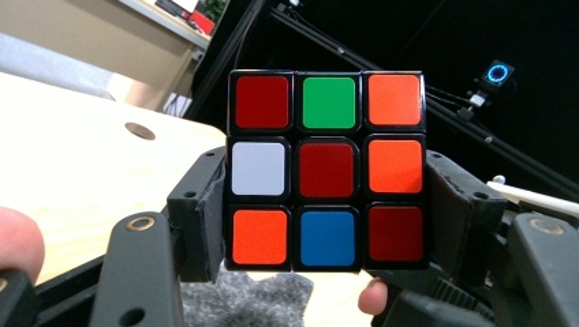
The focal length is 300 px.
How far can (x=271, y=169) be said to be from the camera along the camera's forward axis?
0.090 m

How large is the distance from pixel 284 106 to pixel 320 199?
3.0 cm

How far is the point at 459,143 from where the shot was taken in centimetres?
111.2

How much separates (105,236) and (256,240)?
0.226 meters

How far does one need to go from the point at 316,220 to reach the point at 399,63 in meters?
1.326

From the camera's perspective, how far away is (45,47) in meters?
1.271

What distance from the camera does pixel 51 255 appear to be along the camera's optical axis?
21.1 centimetres

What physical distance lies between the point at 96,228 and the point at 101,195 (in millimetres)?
47

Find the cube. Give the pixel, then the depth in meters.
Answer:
(328, 169), 0.090 meters

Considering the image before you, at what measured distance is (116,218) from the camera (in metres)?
0.278

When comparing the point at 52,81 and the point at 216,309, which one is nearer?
the point at 216,309

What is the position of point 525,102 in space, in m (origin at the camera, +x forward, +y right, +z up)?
(1.045, 0.838, 0.216)

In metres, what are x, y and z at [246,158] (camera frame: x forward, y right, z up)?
(0.091, -0.013, 0.001)

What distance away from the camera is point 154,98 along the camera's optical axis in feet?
6.065

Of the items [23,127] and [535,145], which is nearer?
[23,127]

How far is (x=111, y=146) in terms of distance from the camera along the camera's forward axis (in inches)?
14.69

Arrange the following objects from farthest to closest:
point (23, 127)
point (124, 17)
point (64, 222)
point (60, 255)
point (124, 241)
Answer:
point (124, 17) → point (23, 127) → point (64, 222) → point (60, 255) → point (124, 241)

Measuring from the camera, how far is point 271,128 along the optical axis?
9.1cm
